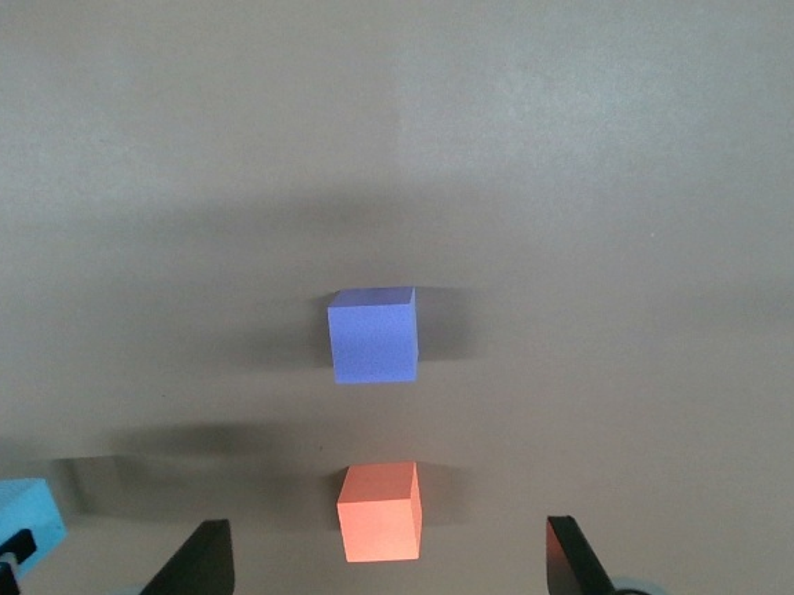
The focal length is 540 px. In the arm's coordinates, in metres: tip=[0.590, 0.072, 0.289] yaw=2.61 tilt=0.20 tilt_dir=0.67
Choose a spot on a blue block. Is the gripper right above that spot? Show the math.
Blue block: pixel (15, 518)
Spot straight below the gripper: (433, 301)
Gap right in the image: about -0.322 m
Gap up in the image: about -0.151 m
Image right, in the arm's axes = (cos(yaw), sin(yaw)) = (cos(2.61), sin(2.61)) = (-0.862, 0.507)
Image up, in the arm's axes = (-sin(yaw), cos(yaw)) = (-0.507, -0.862)
Move = gap right * image right + gap up * image up = -0.322 * (-0.862, 0.507) + (-0.151) * (-0.507, -0.862) = (0.354, -0.033) m
Goal = tip + move = (0.590, 0.072) + (0.354, -0.033) = (0.944, 0.039) m
Distance to move = sqrt(0.354^2 + (-0.033)^2) = 0.356 m
Lined up (within 0.02 m)? 0.356 >= 0.02, so no
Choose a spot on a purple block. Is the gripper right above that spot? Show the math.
Purple block: pixel (374, 335)
Spot straight below the gripper: (433, 301)
Gap right in the image: about -0.040 m
Gap up in the image: about -0.011 m
Image right, in the arm's axes = (cos(yaw), sin(yaw)) = (cos(2.61), sin(2.61)) = (-0.862, 0.507)
Image up, in the arm's axes = (-sin(yaw), cos(yaw)) = (-0.507, -0.862)
Move = gap right * image right + gap up * image up = -0.040 * (-0.862, 0.507) + (-0.011) * (-0.507, -0.862) = (0.040, -0.011) m
Goal = tip + move = (0.590, 0.072) + (0.040, -0.011) = (0.630, 0.061) m
Distance to move = sqrt(0.040^2 + (-0.011)^2) = 0.041 m
Lined up (within 0.02 m)? 0.041 >= 0.02, so no
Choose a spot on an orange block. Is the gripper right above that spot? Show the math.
Orange block: pixel (379, 513)
Spot straight below the gripper: (433, 301)
Gap right in the image: about -0.042 m
Gap up in the image: about -0.165 m
Image right, in the arm's axes = (cos(yaw), sin(yaw)) = (cos(2.61), sin(2.61)) = (-0.862, 0.507)
Image up, in the arm's axes = (-sin(yaw), cos(yaw)) = (-0.507, -0.862)
Move = gap right * image right + gap up * image up = -0.042 * (-0.862, 0.507) + (-0.165) * (-0.507, -0.862) = (0.120, 0.121) m
Goal = tip + move = (0.590, 0.072) + (0.120, 0.121) = (0.710, 0.193) m
Distance to move = sqrt(0.120^2 + 0.121^2) = 0.170 m
Lined up (within 0.02 m)? 0.170 >= 0.02, so no
